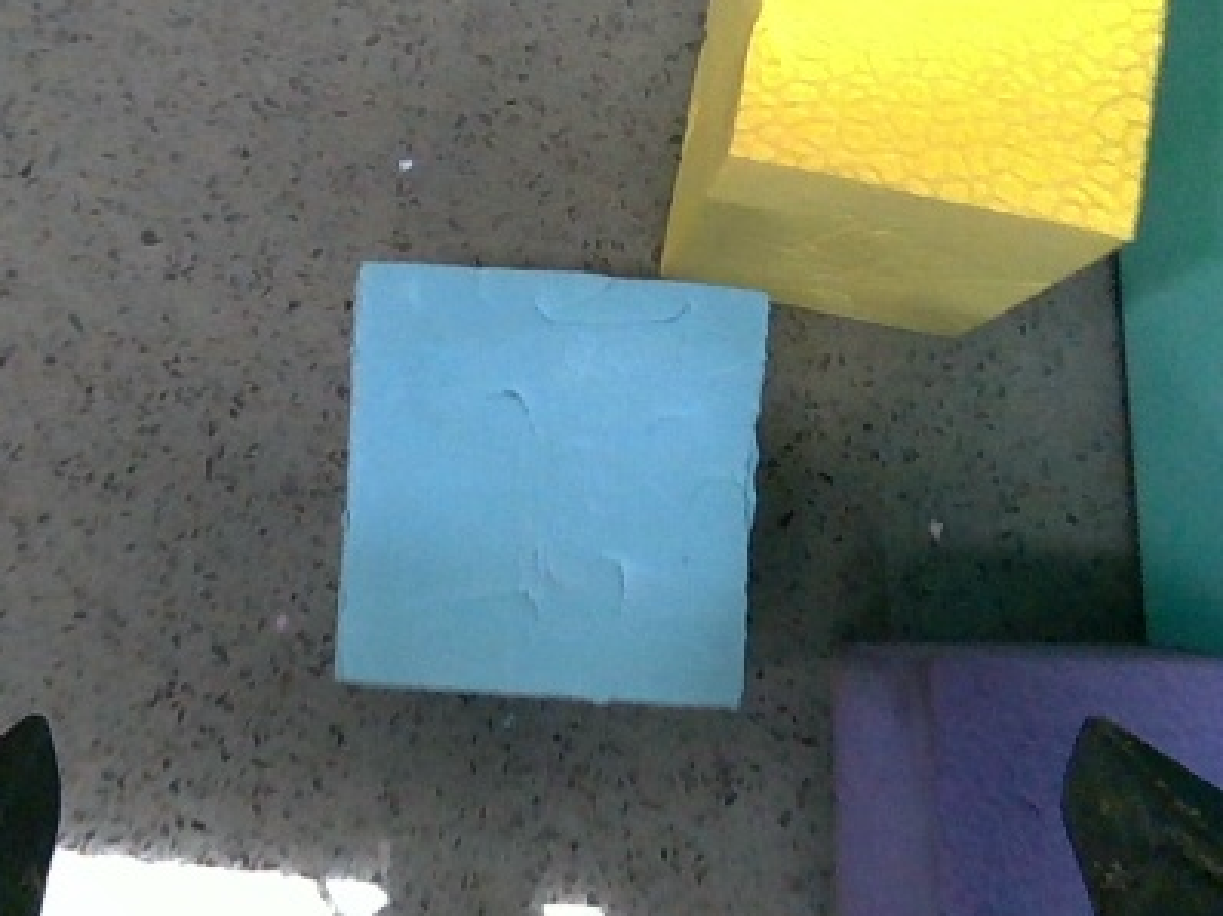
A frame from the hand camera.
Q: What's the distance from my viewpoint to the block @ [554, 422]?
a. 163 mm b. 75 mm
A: a.
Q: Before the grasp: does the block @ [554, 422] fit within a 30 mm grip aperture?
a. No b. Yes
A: a.
